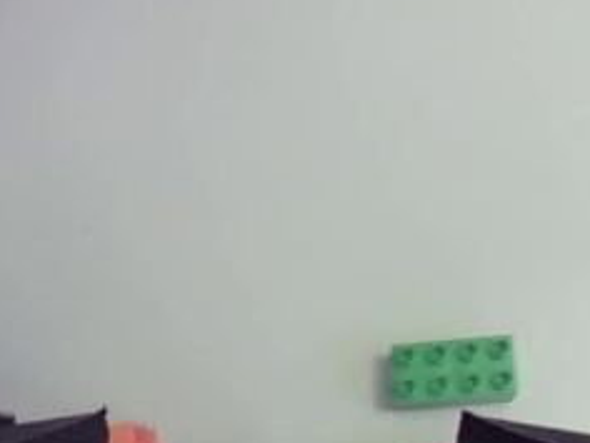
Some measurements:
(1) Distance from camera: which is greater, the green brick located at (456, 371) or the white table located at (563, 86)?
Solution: The white table.
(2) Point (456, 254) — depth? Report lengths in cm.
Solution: About 31.5 centimetres.
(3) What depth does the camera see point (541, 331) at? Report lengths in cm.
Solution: About 28.2 centimetres.
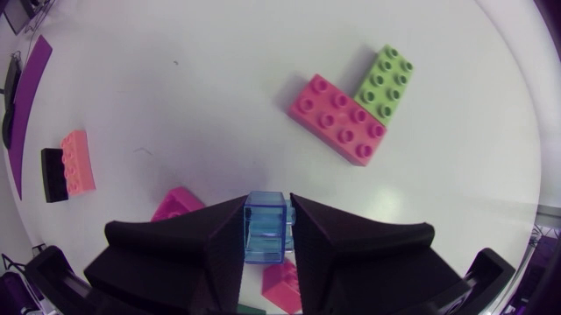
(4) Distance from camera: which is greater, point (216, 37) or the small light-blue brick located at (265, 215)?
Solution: Point (216, 37).
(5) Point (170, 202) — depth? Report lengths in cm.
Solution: About 11.6 centimetres.
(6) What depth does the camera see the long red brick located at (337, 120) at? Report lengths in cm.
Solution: About 12.0 centimetres.
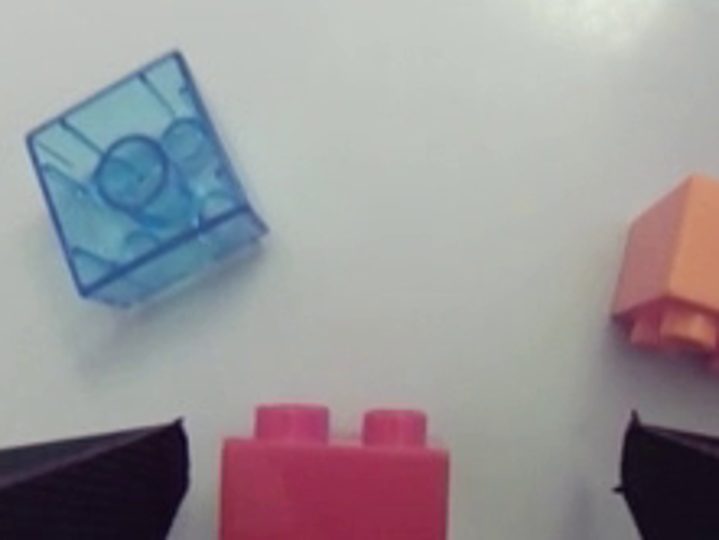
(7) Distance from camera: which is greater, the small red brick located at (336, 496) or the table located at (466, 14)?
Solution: The table.
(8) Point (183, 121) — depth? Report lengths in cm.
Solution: About 11.8 centimetres.
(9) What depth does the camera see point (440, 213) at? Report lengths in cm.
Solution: About 13.3 centimetres.
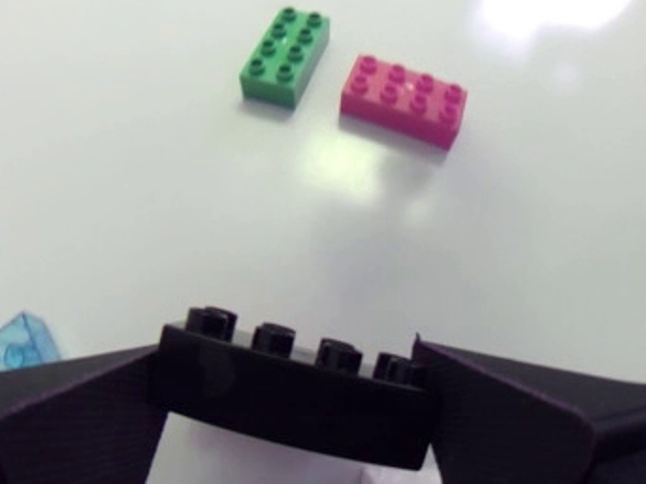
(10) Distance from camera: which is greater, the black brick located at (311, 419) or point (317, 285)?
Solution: Point (317, 285).
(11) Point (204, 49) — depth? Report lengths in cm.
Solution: About 24.0 centimetres.
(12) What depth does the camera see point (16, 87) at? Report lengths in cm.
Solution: About 23.1 centimetres.
